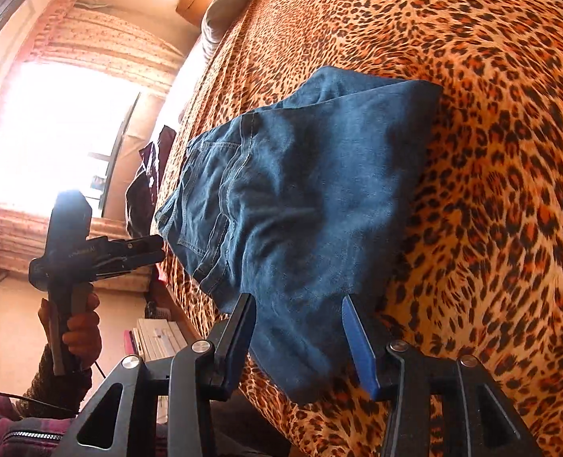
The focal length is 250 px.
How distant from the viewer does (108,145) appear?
2114 mm

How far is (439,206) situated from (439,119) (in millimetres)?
64

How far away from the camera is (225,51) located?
1.649 ft

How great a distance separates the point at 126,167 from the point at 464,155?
3.005 m

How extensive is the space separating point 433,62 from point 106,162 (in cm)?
298.4

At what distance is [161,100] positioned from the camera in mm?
2239

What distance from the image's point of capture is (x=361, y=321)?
9.5 cm

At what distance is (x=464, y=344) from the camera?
4.04 inches

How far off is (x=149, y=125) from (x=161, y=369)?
2.923 metres

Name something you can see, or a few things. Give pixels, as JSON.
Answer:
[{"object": "bright window", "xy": [62, 137]}, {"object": "jeans", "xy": [301, 200]}]

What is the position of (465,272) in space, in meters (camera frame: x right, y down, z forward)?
(0.107, 0.025, 0.112)

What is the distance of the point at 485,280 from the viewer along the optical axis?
102mm

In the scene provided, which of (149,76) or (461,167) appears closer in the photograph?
(461,167)

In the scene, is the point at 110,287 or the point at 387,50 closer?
the point at 387,50

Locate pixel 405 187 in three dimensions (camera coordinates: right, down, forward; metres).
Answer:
(0.070, -0.023, 0.126)

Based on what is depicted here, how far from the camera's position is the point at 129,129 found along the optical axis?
2193mm

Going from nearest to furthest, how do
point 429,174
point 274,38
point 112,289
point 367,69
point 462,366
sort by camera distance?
point 462,366
point 429,174
point 367,69
point 274,38
point 112,289

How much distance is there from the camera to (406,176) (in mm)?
126
